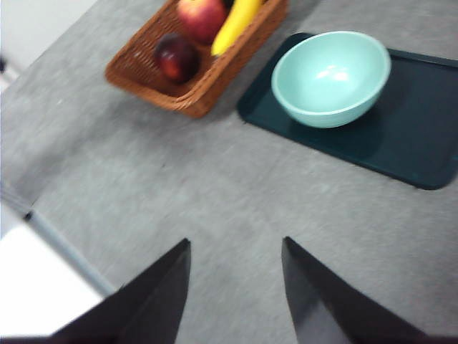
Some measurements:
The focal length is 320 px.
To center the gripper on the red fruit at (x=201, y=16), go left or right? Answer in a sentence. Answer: From the hand's current position, the red fruit at (x=201, y=16) is to the left.
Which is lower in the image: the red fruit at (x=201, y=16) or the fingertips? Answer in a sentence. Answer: The fingertips are lower in the image.
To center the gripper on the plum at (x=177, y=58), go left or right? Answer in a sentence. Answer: From the hand's current position, the plum at (x=177, y=58) is to the left.
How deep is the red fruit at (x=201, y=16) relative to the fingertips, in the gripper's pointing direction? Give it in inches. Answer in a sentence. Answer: Looking down the gripper's axis, the fingertips are behind the red fruit at (x=201, y=16) by 16.7 inches.
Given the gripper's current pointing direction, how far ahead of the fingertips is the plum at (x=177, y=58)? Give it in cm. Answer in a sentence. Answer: Along the tool axis, the plum at (x=177, y=58) sits beyond the tool tip by 38.4 centimeters.
